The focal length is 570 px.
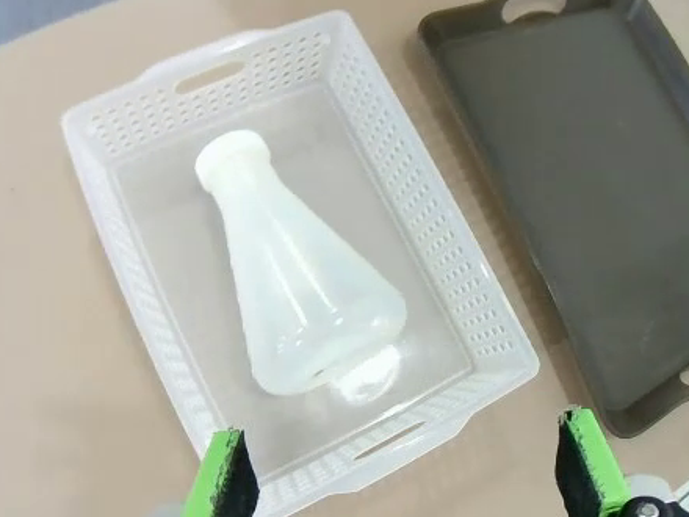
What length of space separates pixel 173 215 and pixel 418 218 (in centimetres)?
18.0

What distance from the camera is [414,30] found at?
47.8 centimetres

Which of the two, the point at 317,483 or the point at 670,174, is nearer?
the point at 317,483

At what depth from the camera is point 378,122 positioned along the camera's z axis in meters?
0.395

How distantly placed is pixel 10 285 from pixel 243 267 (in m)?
0.192

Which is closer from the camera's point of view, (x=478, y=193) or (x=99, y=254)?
(x=99, y=254)

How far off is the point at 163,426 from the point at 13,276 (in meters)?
0.161

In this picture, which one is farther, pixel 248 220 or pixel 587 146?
pixel 587 146

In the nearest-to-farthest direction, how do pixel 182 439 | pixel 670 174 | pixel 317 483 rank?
pixel 317 483
pixel 182 439
pixel 670 174

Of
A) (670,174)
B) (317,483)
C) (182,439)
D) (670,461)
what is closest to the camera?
(317,483)

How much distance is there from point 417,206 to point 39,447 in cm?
32.4

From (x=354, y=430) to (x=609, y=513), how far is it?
0.308m

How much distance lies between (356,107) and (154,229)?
175 mm

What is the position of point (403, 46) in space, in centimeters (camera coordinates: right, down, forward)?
(4.9, -18.6, 47.2)

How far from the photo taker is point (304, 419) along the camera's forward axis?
387 millimetres

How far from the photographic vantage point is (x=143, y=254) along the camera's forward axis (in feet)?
1.293

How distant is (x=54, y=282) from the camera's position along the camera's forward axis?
38.3 centimetres

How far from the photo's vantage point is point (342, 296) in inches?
12.76

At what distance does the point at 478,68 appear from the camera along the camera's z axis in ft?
1.553

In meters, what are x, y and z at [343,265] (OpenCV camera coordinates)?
(-0.001, 0.004, 0.332)

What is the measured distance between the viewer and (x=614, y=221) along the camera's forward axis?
1.502 feet

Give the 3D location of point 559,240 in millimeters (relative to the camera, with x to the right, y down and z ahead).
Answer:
(177, -16, 444)

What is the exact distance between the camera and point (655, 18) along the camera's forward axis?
0.496 meters
